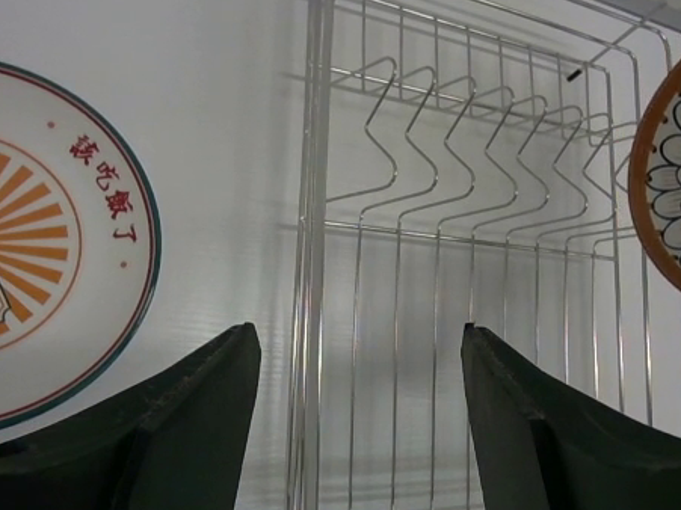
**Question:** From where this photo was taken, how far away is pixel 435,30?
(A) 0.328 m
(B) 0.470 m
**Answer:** (B)

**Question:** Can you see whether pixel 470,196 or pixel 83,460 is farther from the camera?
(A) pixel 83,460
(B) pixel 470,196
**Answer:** (B)

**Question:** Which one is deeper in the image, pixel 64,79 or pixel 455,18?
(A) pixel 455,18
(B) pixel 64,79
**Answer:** (A)

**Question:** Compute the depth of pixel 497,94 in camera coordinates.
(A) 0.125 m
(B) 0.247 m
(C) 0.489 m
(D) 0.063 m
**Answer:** (C)

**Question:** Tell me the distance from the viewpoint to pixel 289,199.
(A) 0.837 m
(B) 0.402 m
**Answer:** (B)

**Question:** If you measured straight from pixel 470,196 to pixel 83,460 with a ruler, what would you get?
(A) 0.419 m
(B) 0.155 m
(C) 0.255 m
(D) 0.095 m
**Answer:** (A)

